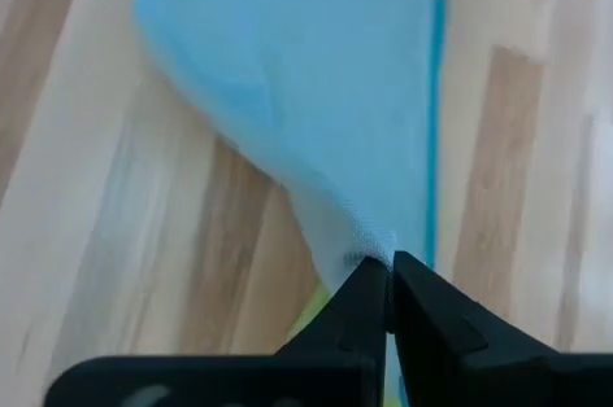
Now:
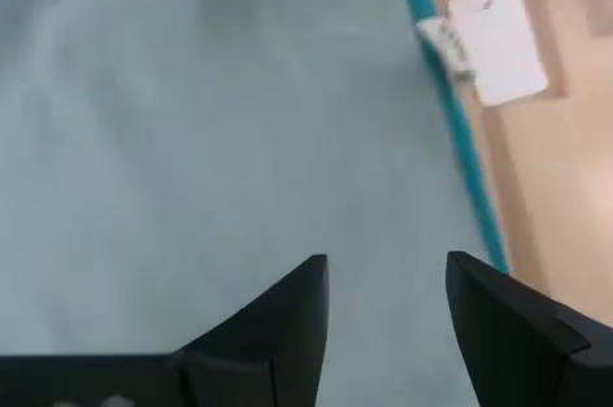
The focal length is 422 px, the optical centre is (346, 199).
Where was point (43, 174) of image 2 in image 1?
[389, 42]
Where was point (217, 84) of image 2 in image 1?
[472, 40]
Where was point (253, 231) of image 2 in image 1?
[465, 113]
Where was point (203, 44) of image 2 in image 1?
[472, 19]
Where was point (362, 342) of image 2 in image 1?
[493, 188]
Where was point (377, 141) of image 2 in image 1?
[530, 101]
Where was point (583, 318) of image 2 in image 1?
on the gripper
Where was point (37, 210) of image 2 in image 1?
[381, 57]
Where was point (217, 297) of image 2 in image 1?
[440, 134]
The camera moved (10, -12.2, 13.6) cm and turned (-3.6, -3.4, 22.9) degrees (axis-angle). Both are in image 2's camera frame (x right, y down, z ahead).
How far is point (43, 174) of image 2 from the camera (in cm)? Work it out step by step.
Same point in image 1: (389, 42)
Lens distortion: small
Without the rotation = (389, 42) rotated by (3.6, 3.4, -22.9) degrees = (343, 2)
Parallax in x = 343 - 43 = 300 px
Pixels from centre = 343 - 346 = -3 px
Depth = (focal length × move right - pixels from centre × move ahead) / parallax = (422 × 10 - (-3) × 13.6) / 300 = (4220 - (-40.8)) / 300 = 4260.8 / 300 = 14.2 cm
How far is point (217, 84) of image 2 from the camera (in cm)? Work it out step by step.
Same point in image 1: (472, 40)
Lens distortion: small
Without the rotation = (472, 40) rotated by (3.6, 3.4, -22.9) degrees = (422, -37)
Parallax in x = 422 - 217 = 205 px
Pixels from centre = 422 - 346 = 76 px
Depth = (focal length × move right - pixels from centre × move ahead) / parallax = (422 × 10 - 76 × 13.6) / 205 = (4220 - 1033.6) / 205 = 3186.4 / 205 = 15.5 cm
